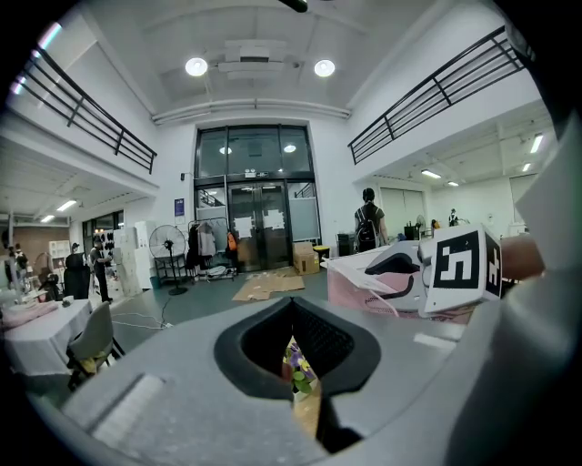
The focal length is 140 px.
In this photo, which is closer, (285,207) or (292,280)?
(292,280)

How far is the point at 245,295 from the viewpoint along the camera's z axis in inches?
90.69

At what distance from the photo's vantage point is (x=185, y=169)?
304.6 cm

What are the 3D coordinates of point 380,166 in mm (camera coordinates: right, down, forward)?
(2328, -1662, 2948)

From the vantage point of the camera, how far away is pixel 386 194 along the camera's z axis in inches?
172.21

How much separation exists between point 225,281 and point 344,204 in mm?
3970

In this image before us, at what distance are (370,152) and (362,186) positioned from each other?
114.8cm

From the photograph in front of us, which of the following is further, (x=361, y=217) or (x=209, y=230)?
(x=209, y=230)

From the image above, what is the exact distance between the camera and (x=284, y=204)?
12.902 feet

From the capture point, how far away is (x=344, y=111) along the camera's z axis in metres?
3.54

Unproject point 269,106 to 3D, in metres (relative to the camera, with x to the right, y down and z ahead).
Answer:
(-0.611, -3.761, 3.251)

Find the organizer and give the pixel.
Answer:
(350, 285)

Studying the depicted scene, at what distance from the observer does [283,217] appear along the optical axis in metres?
3.94

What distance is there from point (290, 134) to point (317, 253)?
3.89 metres

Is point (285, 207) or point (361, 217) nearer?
point (361, 217)

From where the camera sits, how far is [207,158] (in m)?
3.48

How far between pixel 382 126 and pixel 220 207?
4.88 metres

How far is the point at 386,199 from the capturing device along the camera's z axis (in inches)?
172.08
